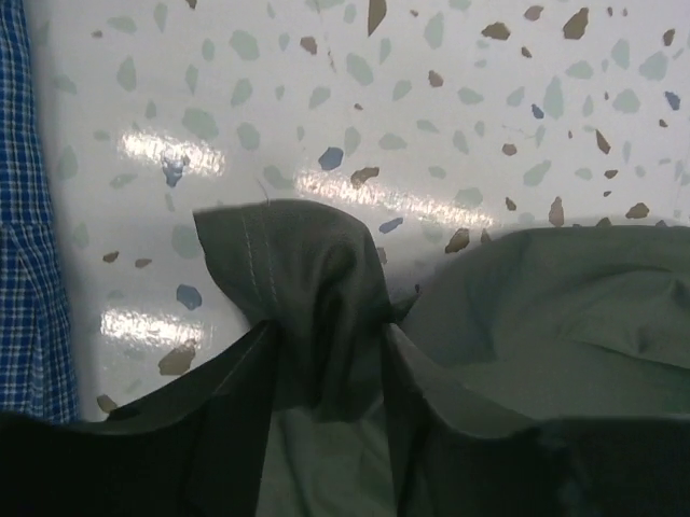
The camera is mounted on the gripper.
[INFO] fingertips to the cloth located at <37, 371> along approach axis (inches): 0.5
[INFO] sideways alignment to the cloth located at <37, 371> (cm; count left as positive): +13.9
